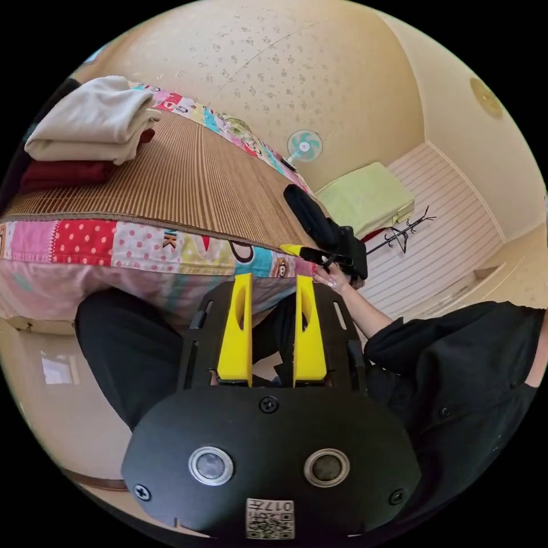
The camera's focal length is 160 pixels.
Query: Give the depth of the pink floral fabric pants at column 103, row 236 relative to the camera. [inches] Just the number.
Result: No pink floral fabric pants in this image
